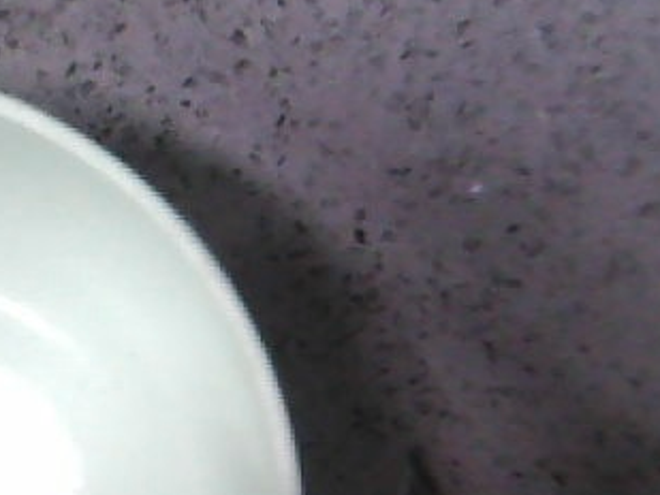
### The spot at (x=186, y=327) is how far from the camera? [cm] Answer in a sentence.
The camera sees the spot at (x=186, y=327) at a depth of 15.7 centimeters.

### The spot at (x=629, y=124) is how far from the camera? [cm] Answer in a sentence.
The camera sees the spot at (x=629, y=124) at a depth of 20.5 centimeters.

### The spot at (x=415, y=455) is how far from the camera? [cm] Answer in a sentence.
The camera sees the spot at (x=415, y=455) at a depth of 19.6 centimeters.

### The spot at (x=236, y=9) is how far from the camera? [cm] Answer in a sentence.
The camera sees the spot at (x=236, y=9) at a depth of 20.5 centimeters.

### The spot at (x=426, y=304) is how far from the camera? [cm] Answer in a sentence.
The camera sees the spot at (x=426, y=304) at a depth of 20.0 centimeters.

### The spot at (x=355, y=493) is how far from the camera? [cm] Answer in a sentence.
The camera sees the spot at (x=355, y=493) at a depth of 19.5 centimeters.

